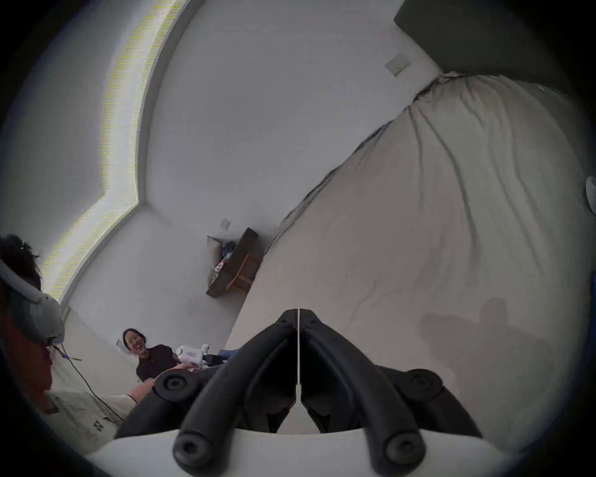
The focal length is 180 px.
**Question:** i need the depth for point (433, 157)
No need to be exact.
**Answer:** 410 millimetres.

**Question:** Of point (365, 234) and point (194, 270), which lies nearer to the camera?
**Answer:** Point (365, 234).

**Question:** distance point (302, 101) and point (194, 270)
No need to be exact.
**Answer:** 2305 millimetres.

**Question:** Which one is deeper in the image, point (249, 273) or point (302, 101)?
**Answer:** Point (249, 273).

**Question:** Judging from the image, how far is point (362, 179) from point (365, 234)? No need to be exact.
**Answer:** 375 millimetres.

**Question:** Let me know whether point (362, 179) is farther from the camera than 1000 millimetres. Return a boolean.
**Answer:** False

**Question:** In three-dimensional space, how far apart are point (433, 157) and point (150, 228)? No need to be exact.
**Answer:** 2937 millimetres.

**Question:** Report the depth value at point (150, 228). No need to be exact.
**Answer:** 1928 millimetres.

